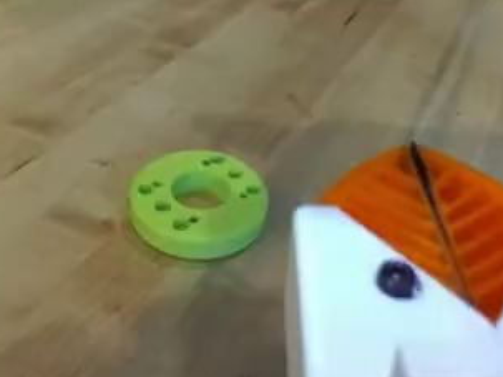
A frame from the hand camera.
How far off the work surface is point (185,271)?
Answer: 0 mm
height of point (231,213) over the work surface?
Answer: 20 mm
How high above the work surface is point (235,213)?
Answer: 20 mm
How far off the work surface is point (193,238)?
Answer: 19 mm
